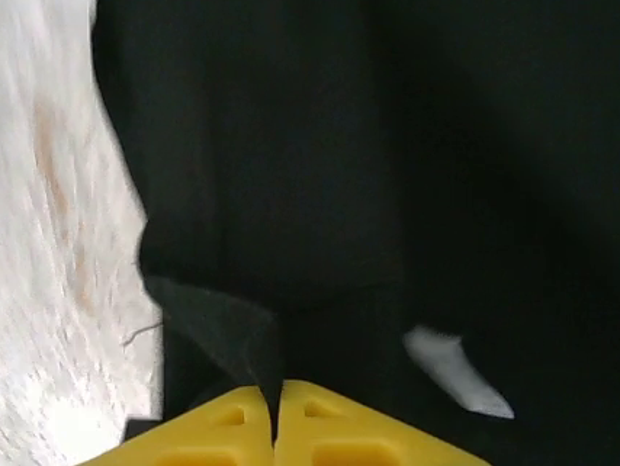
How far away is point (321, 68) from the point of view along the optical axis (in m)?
0.232

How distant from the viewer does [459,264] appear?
24.8 centimetres

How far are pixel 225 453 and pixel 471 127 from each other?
7.51 inches

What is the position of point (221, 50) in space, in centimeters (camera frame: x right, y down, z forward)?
(-3.8, -7.8, 23.4)

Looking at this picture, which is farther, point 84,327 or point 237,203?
point 84,327

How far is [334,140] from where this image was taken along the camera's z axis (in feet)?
0.749

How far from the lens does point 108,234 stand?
273mm

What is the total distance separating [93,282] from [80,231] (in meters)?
0.027

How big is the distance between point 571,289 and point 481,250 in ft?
0.123

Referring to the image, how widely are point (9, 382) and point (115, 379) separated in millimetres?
54

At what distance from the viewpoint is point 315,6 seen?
9.32 inches

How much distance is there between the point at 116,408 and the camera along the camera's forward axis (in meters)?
0.253

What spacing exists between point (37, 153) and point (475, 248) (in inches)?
8.84

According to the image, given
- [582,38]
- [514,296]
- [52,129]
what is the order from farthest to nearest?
[52,129] → [514,296] → [582,38]

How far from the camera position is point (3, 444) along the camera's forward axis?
0.838 feet

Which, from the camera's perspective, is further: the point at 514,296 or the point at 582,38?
the point at 514,296

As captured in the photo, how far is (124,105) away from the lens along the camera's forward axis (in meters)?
0.277

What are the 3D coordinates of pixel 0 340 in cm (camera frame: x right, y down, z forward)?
(-15.0, 5.3, 26.7)

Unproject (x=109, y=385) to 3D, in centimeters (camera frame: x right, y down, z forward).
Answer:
(-9.2, 7.0, 25.6)

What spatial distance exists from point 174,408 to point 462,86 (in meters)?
0.174

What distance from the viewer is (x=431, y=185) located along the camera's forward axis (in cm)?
24.6

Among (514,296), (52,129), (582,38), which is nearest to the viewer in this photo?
(582,38)

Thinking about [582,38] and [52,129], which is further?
[52,129]
